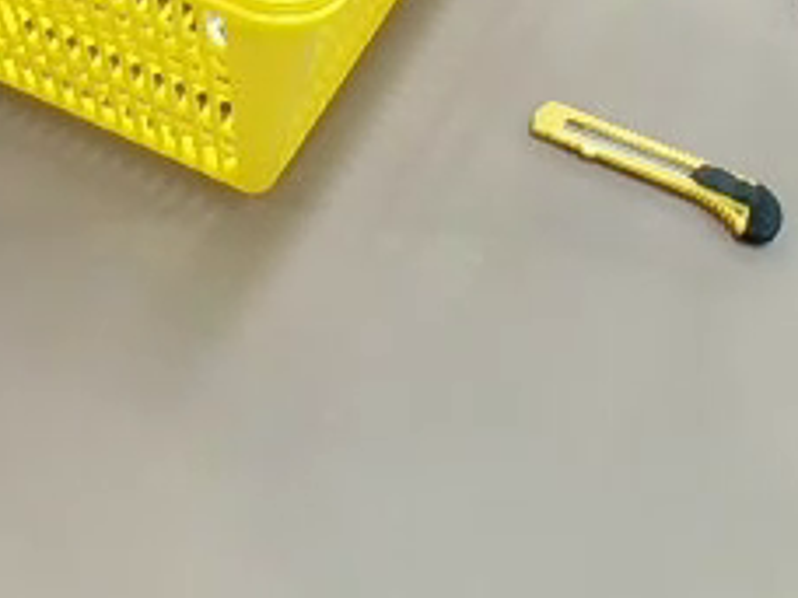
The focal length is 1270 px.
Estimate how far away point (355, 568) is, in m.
0.554
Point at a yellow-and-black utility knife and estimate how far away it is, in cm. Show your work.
Location: (712, 187)
Edges: (539, 105), (779, 227)
Size in pixels = √((779 − 539)² + (227 − 105)²) = 269 px
Physical size ≈ 14.6 cm
Depth = focal length × physical size ÷ size in pixels = 1270 × 14.6 ÷ 269 = 68.9 cm
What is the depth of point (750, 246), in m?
0.648
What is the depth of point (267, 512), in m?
0.565
